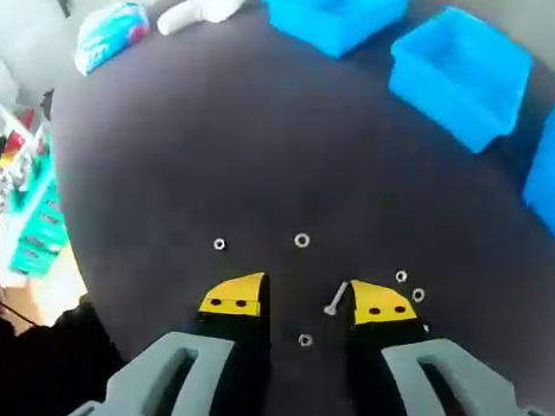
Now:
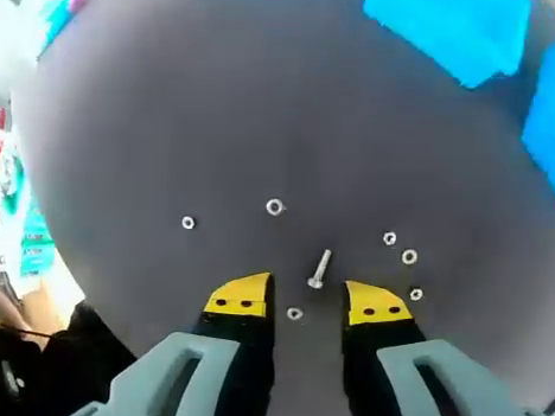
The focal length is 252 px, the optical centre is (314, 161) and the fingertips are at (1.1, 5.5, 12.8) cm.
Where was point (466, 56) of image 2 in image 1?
[471, 122]
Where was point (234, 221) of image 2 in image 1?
[262, 248]
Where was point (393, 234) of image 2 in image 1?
[404, 272]
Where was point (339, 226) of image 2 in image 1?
[356, 261]
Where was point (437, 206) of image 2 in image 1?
[443, 250]
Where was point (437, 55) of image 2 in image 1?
[447, 125]
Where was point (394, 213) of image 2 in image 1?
[405, 254]
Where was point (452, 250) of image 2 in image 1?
[458, 290]
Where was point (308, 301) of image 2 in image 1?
[320, 327]
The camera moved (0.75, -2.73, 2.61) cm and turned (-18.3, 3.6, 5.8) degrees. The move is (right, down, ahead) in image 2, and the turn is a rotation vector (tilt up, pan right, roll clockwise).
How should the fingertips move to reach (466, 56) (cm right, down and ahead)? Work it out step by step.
Same point in image 1: (471, 122)
Lens distortion: too large to triangulate
Depth ≈ 14.1 cm
Right of the camera ≈ 10.6 cm
Down from the camera ≈ -7.3 cm
Offset = (right, down, depth) - fingertips = (10.6, -7.3, 14.1) - (1.1, 5.5, 12.8) = (9.5, -12.8, 1.3) cm
Between the fingers? no
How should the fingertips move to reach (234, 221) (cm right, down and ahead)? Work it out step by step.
Same point in image 1: (262, 248)
Lens distortion: small
With the camera's turn undone = (262, 248) rotated by (18.3, -3.6, -5.8) degrees = (253, 170)
Disparity in y = 170 - 221 = -51 px
Pixels from centre = 170 - 161 = 9 px
Depth = (focal length × move down - pixels from centre × move ahead) / disparity = (252 × (-2.73) - 9 × 2.61) / (-51) = (-687.96 - 23.49) / (-51) = -711.45 / (-51) = 14.0 cm
Right of the camera ≈ -4.7 cm
Down from the camera ≈ 3.5 cm
Offset = (right, down, depth) - fingertips = (-4.7, 3.5, 14.0) - (1.1, 5.5, 12.8) = (-5.8, -2.0, 1.2) cm
Between the fingers? no
